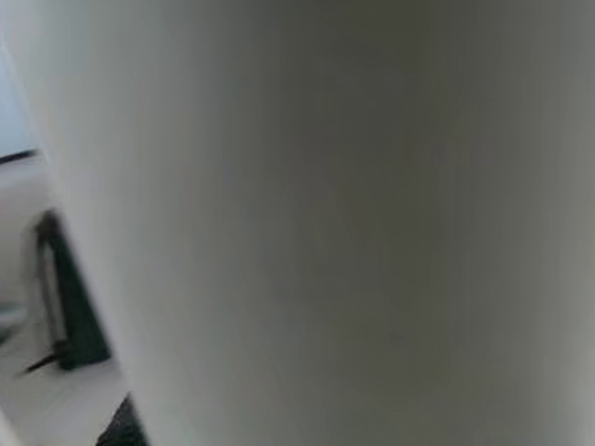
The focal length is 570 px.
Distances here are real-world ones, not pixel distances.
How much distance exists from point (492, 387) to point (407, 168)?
2.5 centimetres

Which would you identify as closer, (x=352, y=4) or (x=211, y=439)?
(x=352, y=4)

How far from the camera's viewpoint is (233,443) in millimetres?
61

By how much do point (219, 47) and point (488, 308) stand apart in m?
0.032

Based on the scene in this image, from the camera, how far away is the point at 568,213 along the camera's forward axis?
4.9 centimetres

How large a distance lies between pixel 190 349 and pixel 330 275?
1.8cm

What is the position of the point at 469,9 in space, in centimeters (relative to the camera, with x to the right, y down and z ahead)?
(1.3, -1.6, 4.2)

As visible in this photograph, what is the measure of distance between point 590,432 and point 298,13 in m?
0.055

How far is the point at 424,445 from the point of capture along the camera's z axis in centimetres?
5.7

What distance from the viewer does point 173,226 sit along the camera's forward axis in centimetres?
5.3

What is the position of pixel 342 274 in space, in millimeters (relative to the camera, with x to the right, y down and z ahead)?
(4, 4, 49)

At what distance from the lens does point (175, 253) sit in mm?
54

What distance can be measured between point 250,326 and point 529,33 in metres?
0.035

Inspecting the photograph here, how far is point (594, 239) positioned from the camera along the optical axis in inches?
2.03

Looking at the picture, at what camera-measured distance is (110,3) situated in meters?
0.047

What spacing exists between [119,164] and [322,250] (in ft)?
0.070

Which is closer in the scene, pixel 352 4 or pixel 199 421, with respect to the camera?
pixel 352 4

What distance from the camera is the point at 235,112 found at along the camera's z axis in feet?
0.149

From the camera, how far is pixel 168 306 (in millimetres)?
58

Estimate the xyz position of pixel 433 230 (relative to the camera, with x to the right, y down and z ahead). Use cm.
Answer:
(1.1, 0.1, 4.6)

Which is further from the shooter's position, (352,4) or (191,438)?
(191,438)
